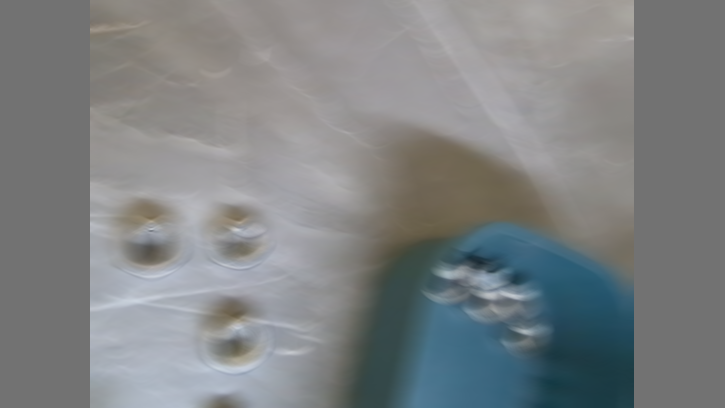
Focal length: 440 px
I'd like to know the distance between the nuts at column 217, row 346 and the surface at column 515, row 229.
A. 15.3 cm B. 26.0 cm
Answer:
A.
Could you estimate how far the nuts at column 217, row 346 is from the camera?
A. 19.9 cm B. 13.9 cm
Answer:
A.
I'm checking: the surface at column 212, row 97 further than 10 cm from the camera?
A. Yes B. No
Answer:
A.
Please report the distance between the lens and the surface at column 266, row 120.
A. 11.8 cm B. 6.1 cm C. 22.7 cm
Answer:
C.
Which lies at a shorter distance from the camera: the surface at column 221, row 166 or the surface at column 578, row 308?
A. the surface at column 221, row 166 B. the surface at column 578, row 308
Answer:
A.
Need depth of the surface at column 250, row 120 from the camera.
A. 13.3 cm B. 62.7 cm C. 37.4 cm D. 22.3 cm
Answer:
D.
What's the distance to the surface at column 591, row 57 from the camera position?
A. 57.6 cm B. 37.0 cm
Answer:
B.
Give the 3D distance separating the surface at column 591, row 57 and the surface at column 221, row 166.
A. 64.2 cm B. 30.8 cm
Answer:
B.
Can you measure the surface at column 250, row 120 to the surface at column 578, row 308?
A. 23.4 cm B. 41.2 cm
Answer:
A.
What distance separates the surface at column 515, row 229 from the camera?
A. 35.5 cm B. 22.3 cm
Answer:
B.
